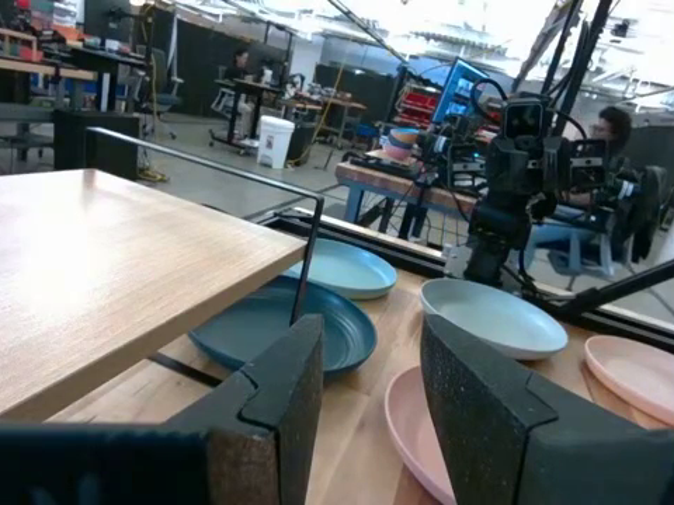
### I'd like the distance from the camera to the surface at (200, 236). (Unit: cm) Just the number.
28

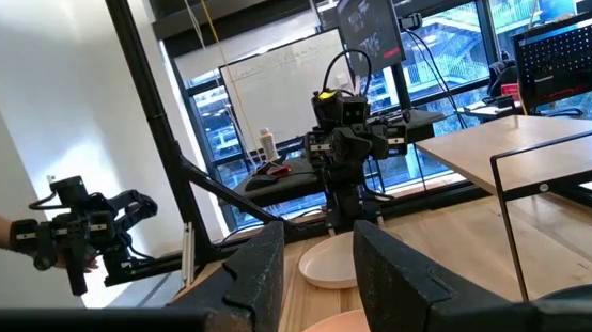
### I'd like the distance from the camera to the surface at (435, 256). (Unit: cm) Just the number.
54

